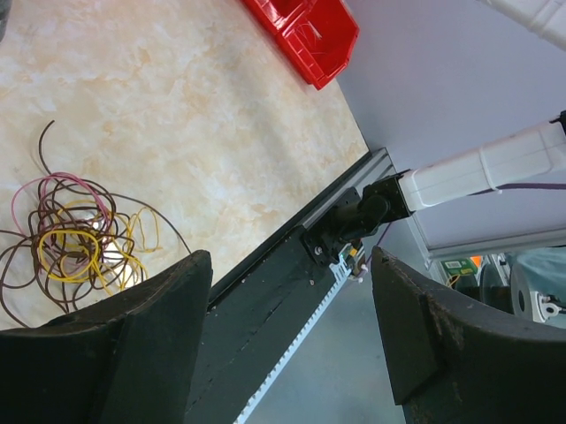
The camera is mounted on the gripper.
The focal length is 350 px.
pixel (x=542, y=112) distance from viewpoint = 63.3 cm
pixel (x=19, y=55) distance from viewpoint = 31.5 cm
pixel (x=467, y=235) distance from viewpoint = 81.2 cm
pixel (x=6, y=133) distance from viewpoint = 29.5 cm
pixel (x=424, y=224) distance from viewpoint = 85.4 cm
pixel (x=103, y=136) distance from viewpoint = 35.4 cm
